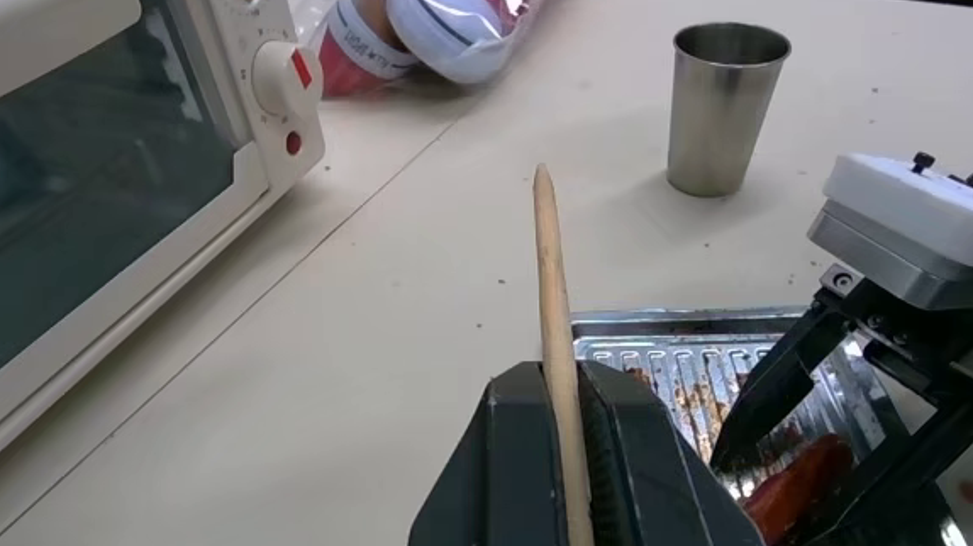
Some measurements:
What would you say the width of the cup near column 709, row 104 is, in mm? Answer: Looks like 51 millimetres.
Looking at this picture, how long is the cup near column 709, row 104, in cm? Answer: My estimate is 9.7 centimetres.
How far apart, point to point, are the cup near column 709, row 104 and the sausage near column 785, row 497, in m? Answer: It's about 0.226 metres.
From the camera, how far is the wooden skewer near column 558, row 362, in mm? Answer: That's 95 millimetres.
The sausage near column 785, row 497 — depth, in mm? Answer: The camera is 234 millimetres from the sausage near column 785, row 497.
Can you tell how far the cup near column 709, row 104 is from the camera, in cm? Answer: Roughly 36.2 centimetres.
